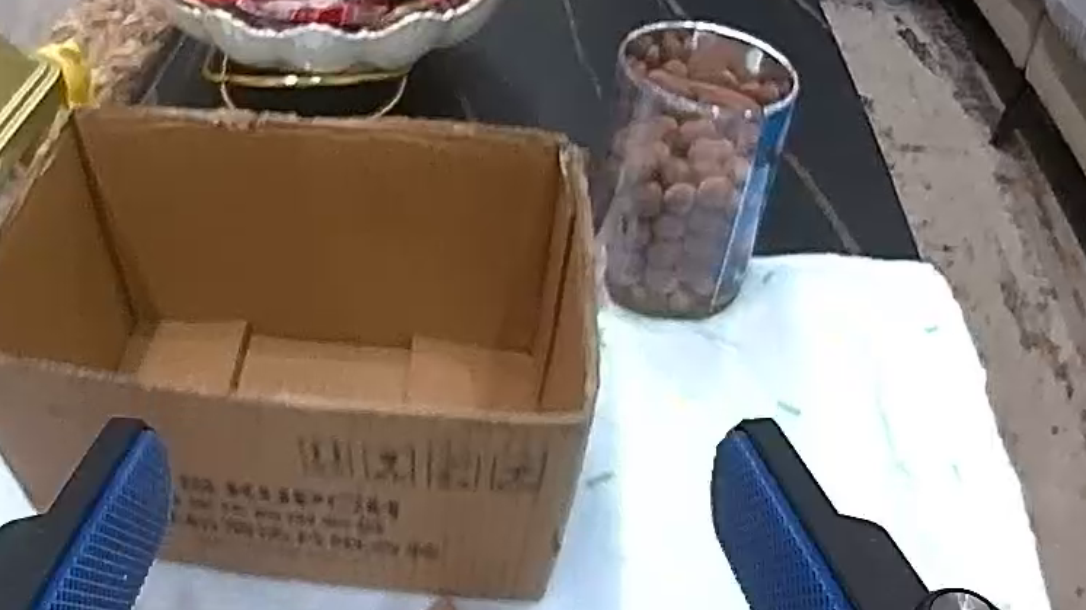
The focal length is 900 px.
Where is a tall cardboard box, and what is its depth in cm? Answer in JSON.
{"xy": [351, 321], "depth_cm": 46.9}
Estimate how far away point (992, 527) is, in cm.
38.4
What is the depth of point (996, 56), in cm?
150.6
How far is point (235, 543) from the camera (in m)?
0.35
